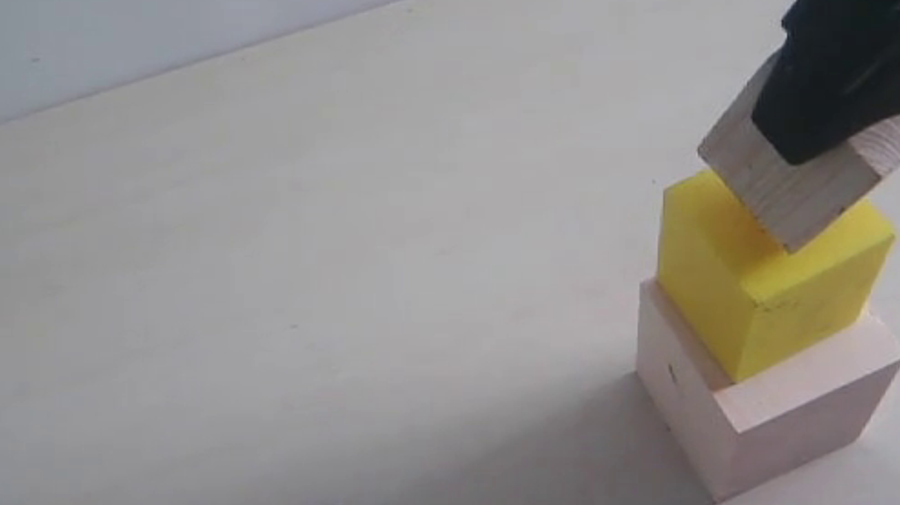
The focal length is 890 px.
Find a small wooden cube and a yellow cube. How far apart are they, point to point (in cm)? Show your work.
Small wooden cube: pixel (746, 434), depth ≈ 35.5 cm
Yellow cube: pixel (758, 303), depth ≈ 31.0 cm
Offset across the image ≈ 5.0 cm
Depth offset = 35.5 − 31.0 = 4.5 cm
Straight-line distance = √(offset across the image² + depth offset²) = √(5.0² + 4.5²) = 6.7 cm
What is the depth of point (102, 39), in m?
0.560
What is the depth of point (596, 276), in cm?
48.9
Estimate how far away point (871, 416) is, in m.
0.434
